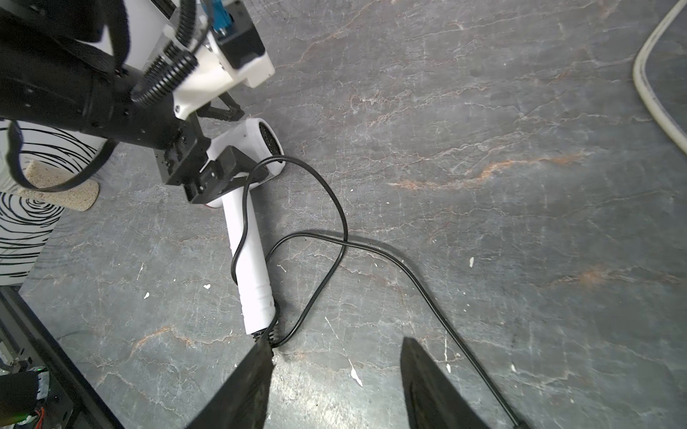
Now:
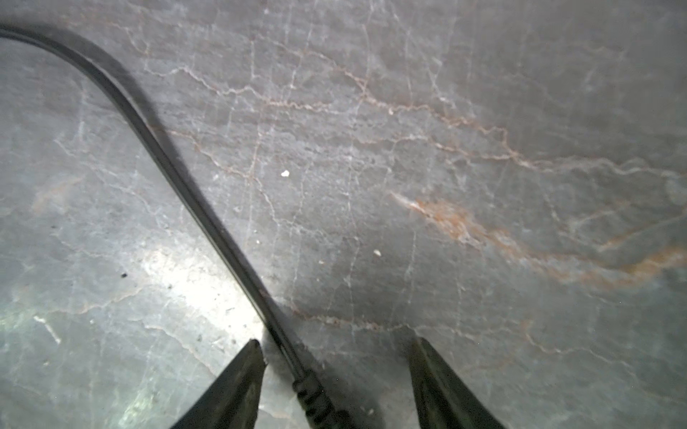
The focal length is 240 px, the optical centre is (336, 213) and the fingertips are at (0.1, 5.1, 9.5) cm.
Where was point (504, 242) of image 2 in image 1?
[430, 184]
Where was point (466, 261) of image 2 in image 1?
[419, 194]
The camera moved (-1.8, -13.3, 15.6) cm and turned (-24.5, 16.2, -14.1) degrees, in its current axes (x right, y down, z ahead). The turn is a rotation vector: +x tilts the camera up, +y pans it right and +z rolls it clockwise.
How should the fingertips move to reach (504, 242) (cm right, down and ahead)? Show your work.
Same point in image 1: (430, 184)
Lens distortion: small
With the camera's turn undone = (430, 184) rotated by (24.5, -16.2, 14.1) degrees = (382, 93)
Parallax in y = 93 - 242 = -149 px
Pixels from centre = 93 - 213 = -120 px
Depth = (focal length * move down - pixels from centre * move ahead) / parallax = (240 * (-13.3) - (-120) * 15.6) / (-149) = (-3192 - (-1872)) / (-149) = -1320 / (-149) = 8.9 cm
Right of the camera = (x - centre x) * depth / focal length = (504 - 336) * 8.9 / 240 = 6.2 cm
Down from the camera = (y - centre y) * depth / focal length = (242 - 213) * 8.9 / 240 = 1.1 cm
From the fingertips = (right, down, depth) - fingertips = (6.2, 1.1, 8.9) - (0.1, 5.1, 9.5) = (6.1, -4.0, -0.6) cm
Between the fingers? no
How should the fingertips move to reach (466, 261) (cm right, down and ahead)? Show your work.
Same point in image 1: (419, 194)
Lens distortion: small
With the camera's turn undone = (419, 194) rotated by (24.5, -16.2, 14.1) degrees = (368, 100)
Parallax in y = 100 - 261 = -161 px
Pixels from centre = 100 - 213 = -113 px
Depth = (focal length * move down - pixels from centre * move ahead) / parallax = (240 * (-13.3) - (-113) * 15.6) / (-161) = (-3192 - (-1762.8)) / (-161) = -1429.2 / (-161) = 8.9 cm
Right of the camera = (x - centre x) * depth / focal length = (466 - 336) * 8.9 / 240 = 4.8 cm
Down from the camera = (y - centre y) * depth / focal length = (261 - 213) * 8.9 / 240 = 1.8 cm
From the fingertips = (right, down, depth) - fingertips = (4.8, 1.8, 8.9) - (0.1, 5.1, 9.5) = (4.7, -3.3, -0.6) cm
Between the fingers? no
